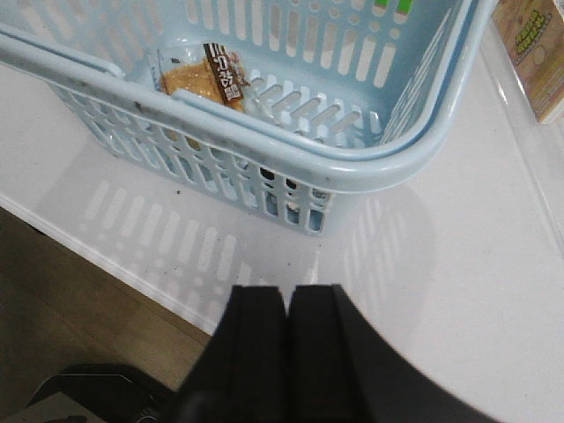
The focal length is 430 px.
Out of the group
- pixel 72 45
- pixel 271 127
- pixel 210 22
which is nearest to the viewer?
pixel 271 127

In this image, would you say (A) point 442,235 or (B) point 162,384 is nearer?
(A) point 442,235

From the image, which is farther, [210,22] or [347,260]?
[210,22]

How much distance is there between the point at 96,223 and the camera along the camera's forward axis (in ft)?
1.309

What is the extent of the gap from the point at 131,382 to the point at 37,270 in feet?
1.452

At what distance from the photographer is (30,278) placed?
1238 mm

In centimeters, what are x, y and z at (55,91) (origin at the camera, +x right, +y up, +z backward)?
(-16.7, 8.2, -32.6)

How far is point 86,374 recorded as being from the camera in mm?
1091

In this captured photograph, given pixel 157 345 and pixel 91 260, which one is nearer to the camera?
pixel 91 260

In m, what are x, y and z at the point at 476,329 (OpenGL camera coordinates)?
(0.162, -0.105, -0.359)

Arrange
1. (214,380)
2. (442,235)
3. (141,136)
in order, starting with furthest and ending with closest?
1. (442,235)
2. (141,136)
3. (214,380)

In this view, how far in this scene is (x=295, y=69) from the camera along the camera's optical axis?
459 mm

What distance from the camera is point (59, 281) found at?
4.042 feet

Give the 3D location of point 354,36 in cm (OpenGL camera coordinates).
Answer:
(7.0, 15.3, -40.4)

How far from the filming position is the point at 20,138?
437mm

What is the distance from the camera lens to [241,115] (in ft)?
0.749

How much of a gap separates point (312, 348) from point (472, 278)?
33.4 cm

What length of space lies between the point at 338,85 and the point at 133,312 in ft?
3.171

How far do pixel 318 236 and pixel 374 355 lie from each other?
0.310 metres

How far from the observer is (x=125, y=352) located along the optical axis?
1.147m

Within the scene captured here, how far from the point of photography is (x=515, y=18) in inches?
18.03

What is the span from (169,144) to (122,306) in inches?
39.31

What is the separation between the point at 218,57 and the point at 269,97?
3.19 inches
